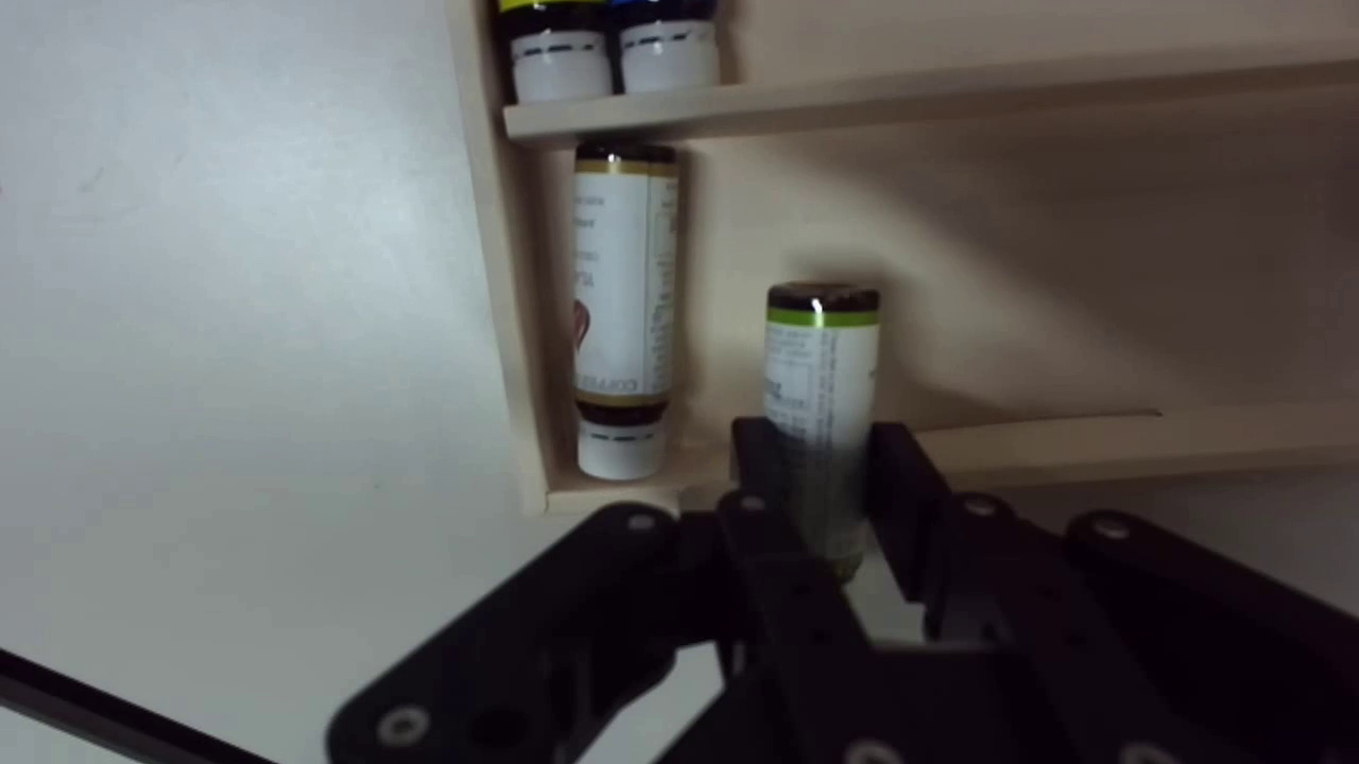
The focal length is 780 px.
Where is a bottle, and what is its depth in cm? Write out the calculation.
Position in the image: (624, 173)
Opposite edges: (623, 480), (626, 146)
Size in the image = sqrt((626 - 623)^2 + (480 - 146)^2) = 334 px
Actual size ≈ 8.0 cm
Depth = focal length * actual size / size in the image = 780 * 8.0 / 334 = 18.7 cm
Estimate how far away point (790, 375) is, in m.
0.164
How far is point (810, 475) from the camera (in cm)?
16.6
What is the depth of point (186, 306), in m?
0.202
